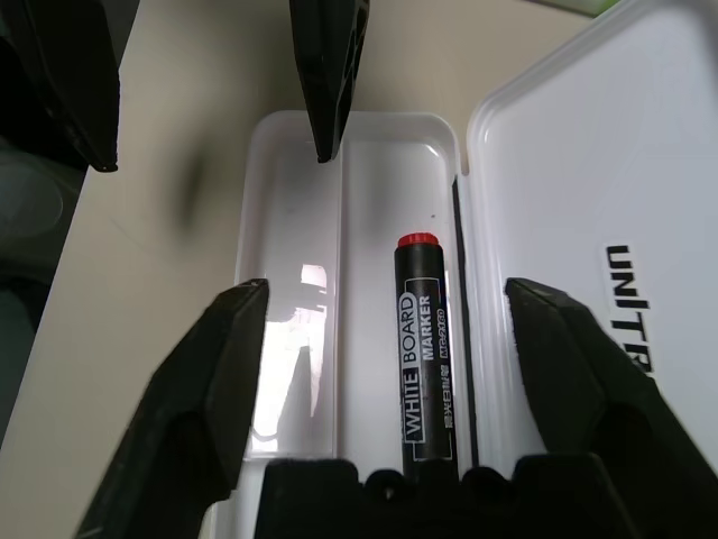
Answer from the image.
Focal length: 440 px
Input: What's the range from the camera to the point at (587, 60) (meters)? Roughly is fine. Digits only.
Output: 0.15
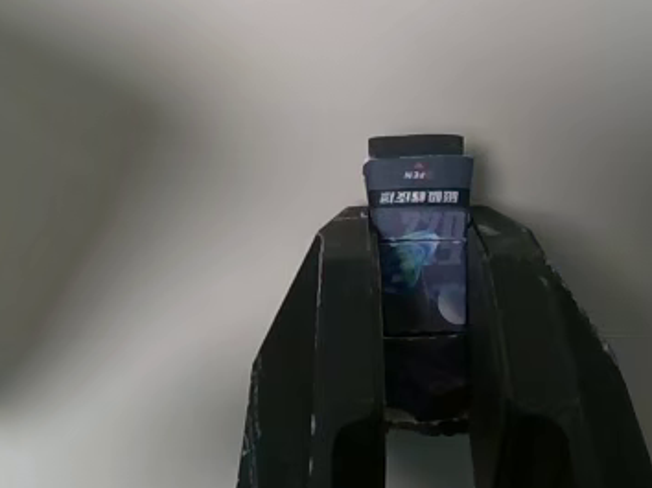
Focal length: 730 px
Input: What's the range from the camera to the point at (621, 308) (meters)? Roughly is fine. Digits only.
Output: 0.11
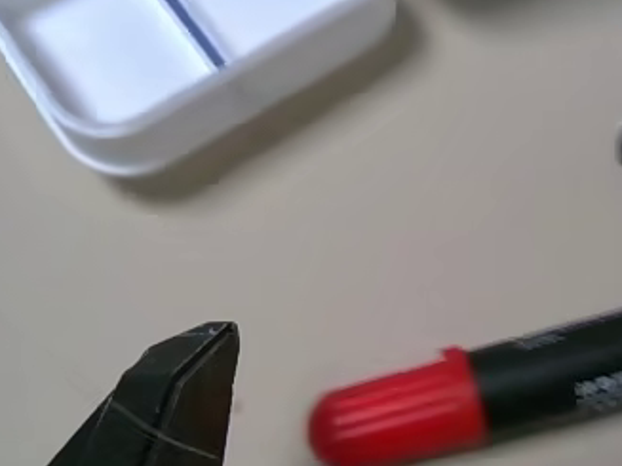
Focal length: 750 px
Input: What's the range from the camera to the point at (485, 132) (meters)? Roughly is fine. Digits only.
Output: 0.18
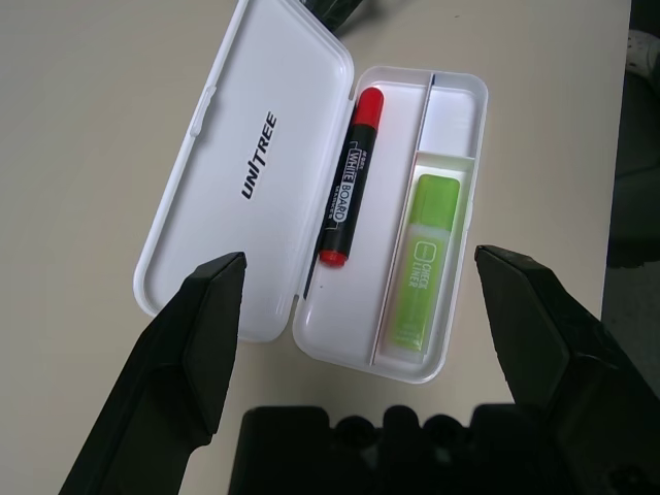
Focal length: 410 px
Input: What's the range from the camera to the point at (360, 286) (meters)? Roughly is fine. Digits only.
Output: 0.24
